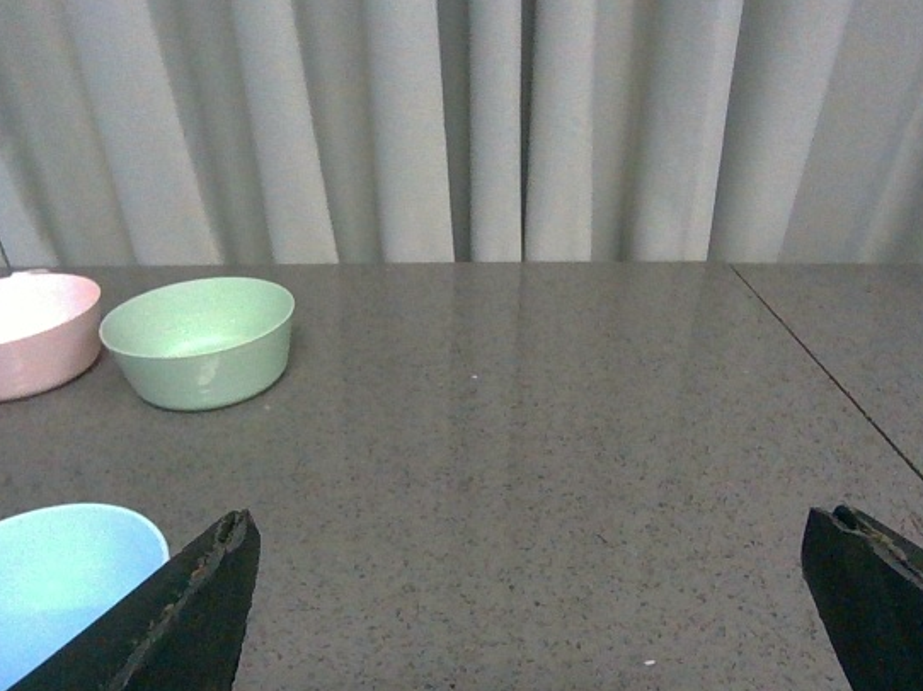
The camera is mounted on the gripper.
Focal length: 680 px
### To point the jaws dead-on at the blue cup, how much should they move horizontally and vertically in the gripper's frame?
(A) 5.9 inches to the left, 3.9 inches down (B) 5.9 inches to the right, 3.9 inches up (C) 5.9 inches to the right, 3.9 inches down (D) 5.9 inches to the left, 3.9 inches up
A

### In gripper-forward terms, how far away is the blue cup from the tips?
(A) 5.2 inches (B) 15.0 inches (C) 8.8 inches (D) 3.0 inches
D

